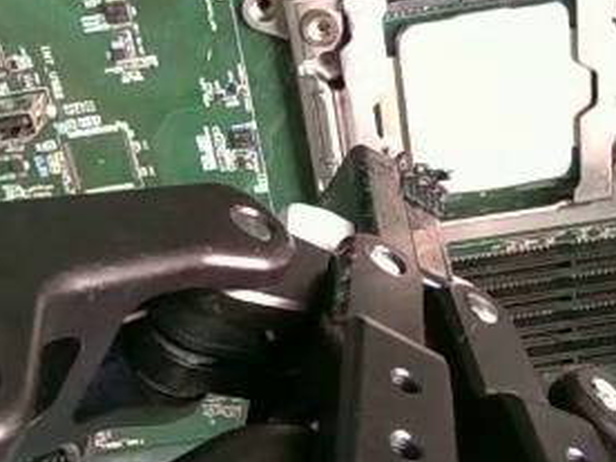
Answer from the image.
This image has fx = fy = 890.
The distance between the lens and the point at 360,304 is 4.3 in.
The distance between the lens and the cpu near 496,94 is 8.0 in.
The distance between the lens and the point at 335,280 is 4.6 in.
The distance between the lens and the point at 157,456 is 10.0 in.
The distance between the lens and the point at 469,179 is 8.3 in.
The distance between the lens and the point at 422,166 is 8.3 in.
